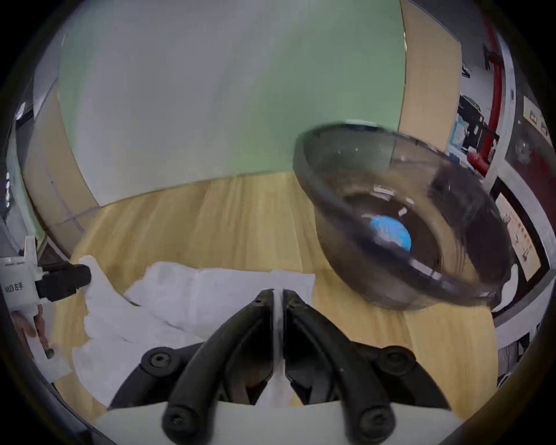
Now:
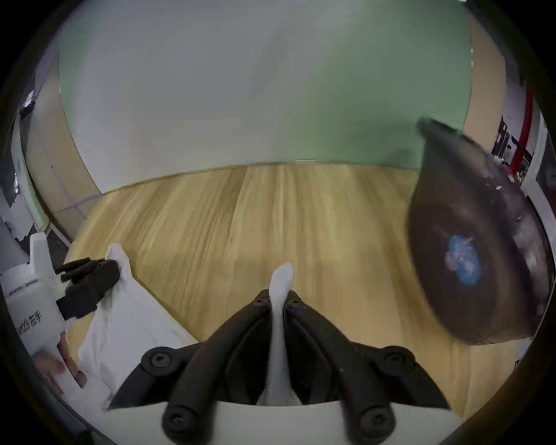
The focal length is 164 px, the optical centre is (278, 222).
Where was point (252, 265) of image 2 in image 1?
[207, 242]
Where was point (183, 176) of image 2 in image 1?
[166, 191]
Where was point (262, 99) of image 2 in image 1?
[215, 133]
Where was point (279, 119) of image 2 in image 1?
[229, 146]
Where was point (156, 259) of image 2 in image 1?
[149, 246]
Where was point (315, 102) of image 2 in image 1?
[252, 131]
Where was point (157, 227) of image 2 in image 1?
[148, 227]
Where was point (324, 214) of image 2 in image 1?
[257, 209]
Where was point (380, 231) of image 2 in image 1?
[296, 216]
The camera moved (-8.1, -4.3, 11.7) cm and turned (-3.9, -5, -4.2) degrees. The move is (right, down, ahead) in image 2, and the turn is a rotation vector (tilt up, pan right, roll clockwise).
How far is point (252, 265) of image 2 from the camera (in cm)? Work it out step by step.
In image 1: (207, 242)
Lens distortion: small
With the camera's turn undone = (207, 242) rotated by (3.9, 5, 4.2) degrees = (223, 226)
Shift in y = 226 − 265 = -39 px
Pixels from centre = 226 − 222 = 4 px
Depth = (focal length × move down − pixels from centre × move ahead) / shift = (164 × (-4.3) − 4 × 11.7) / (-39) = (-705.2 − 46.8) / (-39) = -752 / (-39) = 19.3 cm
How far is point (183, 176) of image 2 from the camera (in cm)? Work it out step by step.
In image 1: (166, 191)
Lens distortion: too large to triangulate
Depth ≈ 33.9 cm
